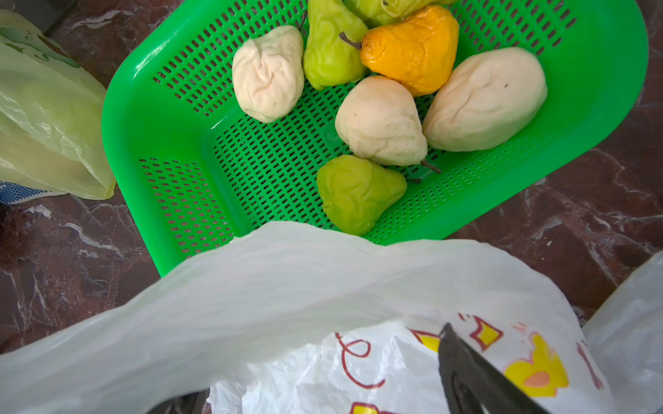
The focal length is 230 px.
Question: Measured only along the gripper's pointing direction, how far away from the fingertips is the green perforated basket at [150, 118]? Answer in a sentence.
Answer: Measured along the approach axis, the fingertips are short of the green perforated basket at [150, 118] by 19 centimetres.

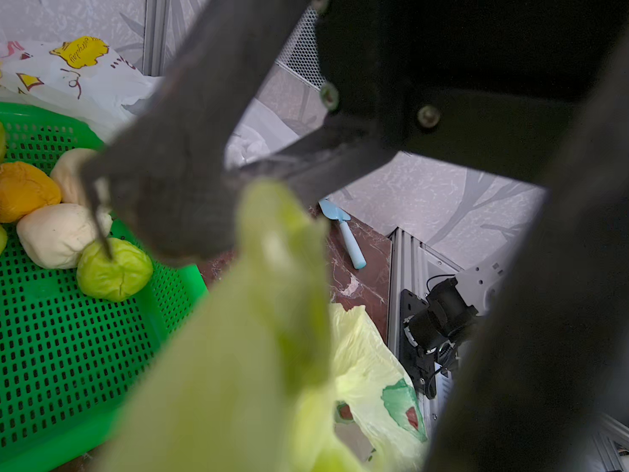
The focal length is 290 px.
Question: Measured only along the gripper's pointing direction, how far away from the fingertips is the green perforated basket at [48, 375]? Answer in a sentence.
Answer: Measured along the approach axis, the fingertips are short of the green perforated basket at [48, 375] by 14 centimetres.

